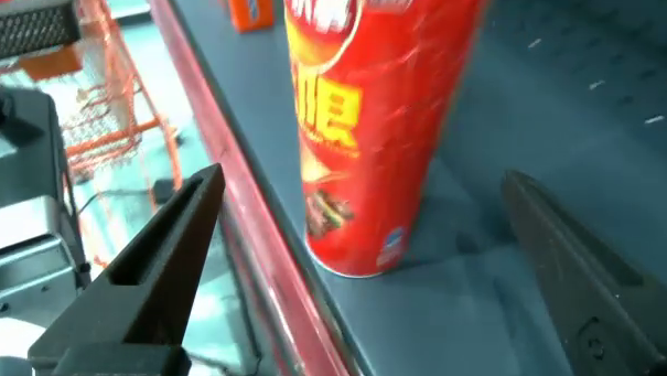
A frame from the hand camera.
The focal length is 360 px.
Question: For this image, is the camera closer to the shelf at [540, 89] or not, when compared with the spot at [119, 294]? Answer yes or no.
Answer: No

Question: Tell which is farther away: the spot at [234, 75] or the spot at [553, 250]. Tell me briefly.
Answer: The spot at [234, 75] is more distant.

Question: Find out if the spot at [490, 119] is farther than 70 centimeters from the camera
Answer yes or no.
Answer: No

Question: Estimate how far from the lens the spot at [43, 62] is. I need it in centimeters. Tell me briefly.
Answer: Its depth is about 60.0 centimeters.

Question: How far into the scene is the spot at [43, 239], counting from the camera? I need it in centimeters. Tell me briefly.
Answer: About 35.2 centimeters.

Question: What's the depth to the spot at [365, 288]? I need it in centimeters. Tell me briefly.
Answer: Looks like 22.2 centimeters.

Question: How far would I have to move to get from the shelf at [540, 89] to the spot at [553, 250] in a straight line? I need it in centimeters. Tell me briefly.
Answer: Estimated: 31.4 centimeters.

